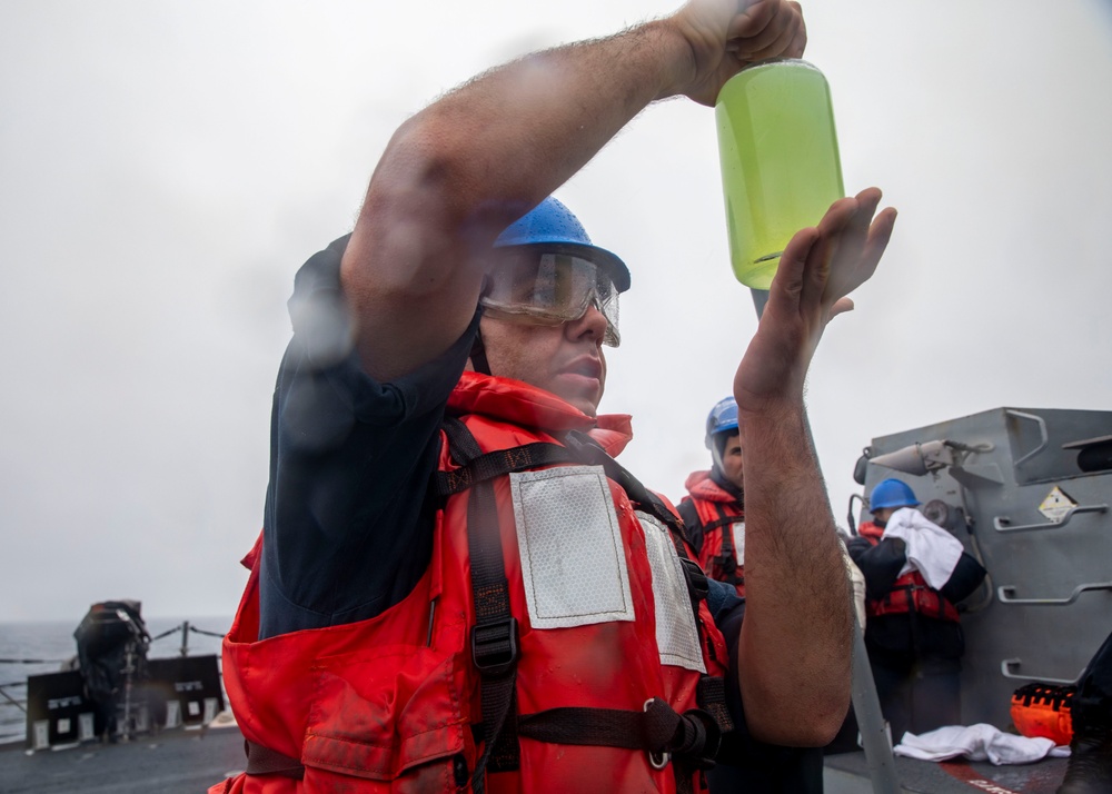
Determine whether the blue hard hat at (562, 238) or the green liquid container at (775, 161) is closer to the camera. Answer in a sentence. Of the blue hard hat at (562, 238) and the green liquid container at (775, 161), nearest the camera position is the green liquid container.
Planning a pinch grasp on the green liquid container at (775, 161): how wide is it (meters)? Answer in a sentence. For the green liquid container at (775, 161), the width is 0.083 meters.
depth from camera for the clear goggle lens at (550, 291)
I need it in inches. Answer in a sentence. Looking through the camera, the clear goggle lens at (550, 291) is about 31.8 inches away.
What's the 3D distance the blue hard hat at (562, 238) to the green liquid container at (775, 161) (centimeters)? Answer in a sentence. The direct distance between the blue hard hat at (562, 238) and the green liquid container at (775, 161) works out to 30.7 centimeters.
